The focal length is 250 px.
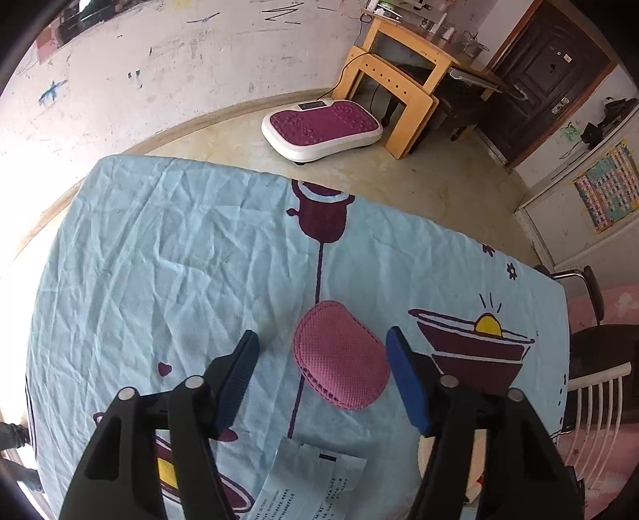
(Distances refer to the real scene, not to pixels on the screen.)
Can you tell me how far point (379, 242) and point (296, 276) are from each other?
6.3 centimetres

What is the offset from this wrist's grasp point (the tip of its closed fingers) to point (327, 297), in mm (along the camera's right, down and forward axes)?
(4, -21, 12)

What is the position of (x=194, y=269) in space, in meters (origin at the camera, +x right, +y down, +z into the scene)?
(-0.072, -0.002, 0.128)

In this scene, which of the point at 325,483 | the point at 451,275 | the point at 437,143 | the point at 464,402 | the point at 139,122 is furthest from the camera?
the point at 437,143

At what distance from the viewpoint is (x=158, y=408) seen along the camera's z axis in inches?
2.41

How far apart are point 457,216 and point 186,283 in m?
1.529

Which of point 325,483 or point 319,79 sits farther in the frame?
point 319,79

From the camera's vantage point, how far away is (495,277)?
187mm

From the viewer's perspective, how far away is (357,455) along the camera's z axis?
0.375 ft

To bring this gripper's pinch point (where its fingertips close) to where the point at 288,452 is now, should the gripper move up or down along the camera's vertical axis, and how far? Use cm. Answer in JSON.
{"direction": "down", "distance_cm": 6.3}

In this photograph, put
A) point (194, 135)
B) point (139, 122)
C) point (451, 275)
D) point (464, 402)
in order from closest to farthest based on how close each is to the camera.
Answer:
point (464, 402) → point (451, 275) → point (139, 122) → point (194, 135)

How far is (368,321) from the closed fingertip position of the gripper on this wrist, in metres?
0.032

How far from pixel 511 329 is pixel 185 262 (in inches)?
10.51

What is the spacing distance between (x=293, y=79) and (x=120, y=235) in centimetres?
148.1

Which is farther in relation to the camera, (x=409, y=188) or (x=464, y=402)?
(x=409, y=188)

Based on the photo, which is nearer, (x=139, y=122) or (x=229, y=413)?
(x=229, y=413)

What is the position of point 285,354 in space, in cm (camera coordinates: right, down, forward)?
(-1.9, 4.4, 12.6)

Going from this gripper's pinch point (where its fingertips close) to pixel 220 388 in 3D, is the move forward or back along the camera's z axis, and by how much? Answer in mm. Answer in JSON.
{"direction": "back", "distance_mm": 57}

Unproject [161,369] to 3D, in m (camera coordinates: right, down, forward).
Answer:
(-0.086, 0.052, 0.105)

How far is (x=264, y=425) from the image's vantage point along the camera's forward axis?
0.360 feet

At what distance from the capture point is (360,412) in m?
0.124

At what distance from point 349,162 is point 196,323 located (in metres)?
1.267

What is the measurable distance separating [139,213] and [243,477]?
0.174 m

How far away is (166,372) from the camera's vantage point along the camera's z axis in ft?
0.346

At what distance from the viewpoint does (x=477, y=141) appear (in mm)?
1828

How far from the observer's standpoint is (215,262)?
0.132m

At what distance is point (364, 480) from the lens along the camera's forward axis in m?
0.108
